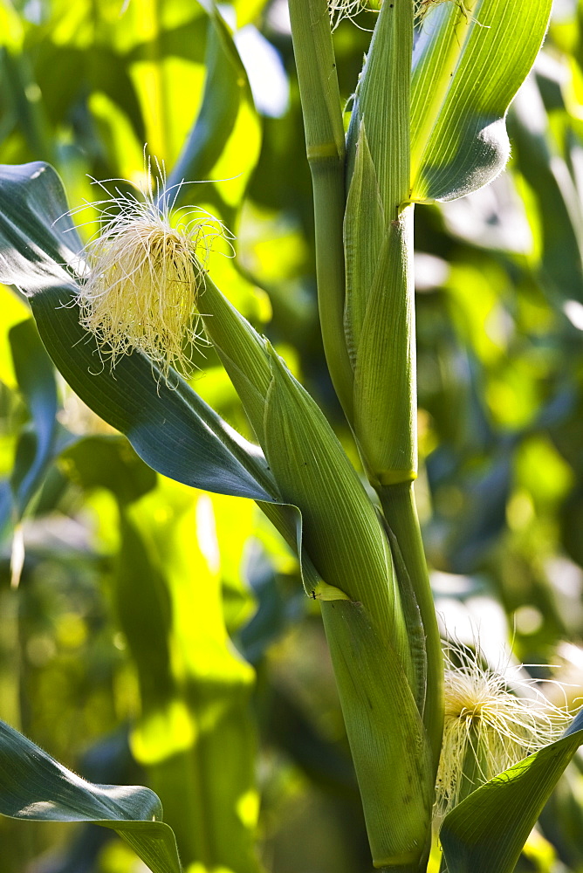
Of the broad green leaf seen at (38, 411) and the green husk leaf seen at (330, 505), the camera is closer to the green husk leaf.
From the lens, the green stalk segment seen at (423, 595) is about 57.0 cm away.
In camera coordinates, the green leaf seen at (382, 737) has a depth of 54.4 cm.
